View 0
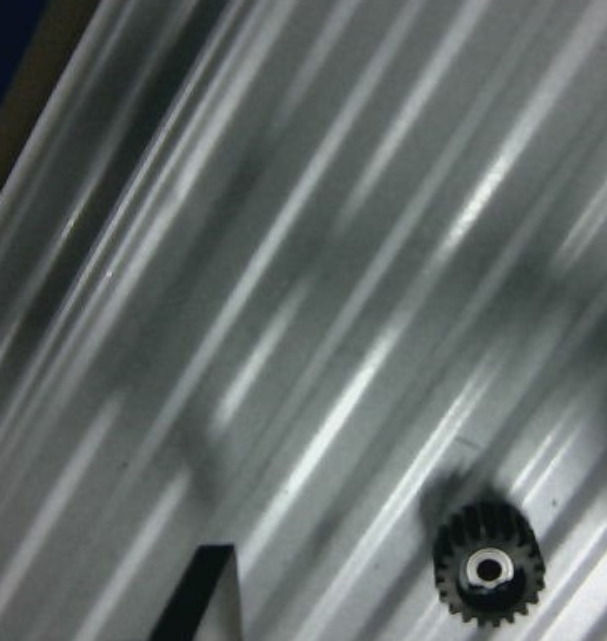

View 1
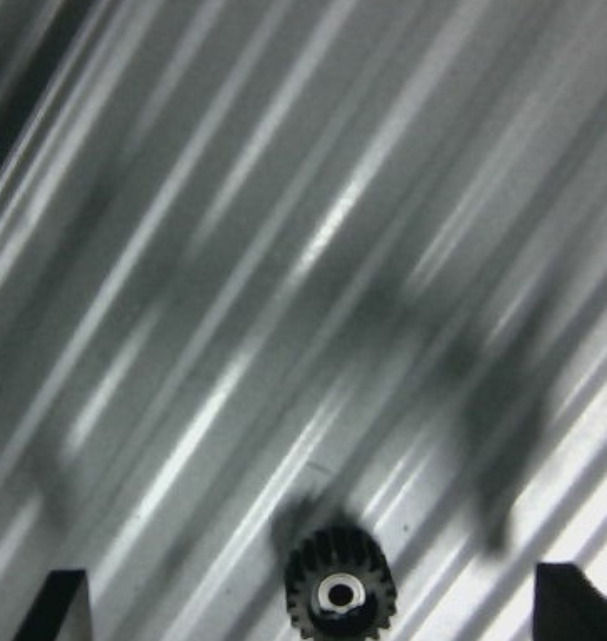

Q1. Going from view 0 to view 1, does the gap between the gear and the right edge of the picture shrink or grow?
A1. grow

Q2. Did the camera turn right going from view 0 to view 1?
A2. yes

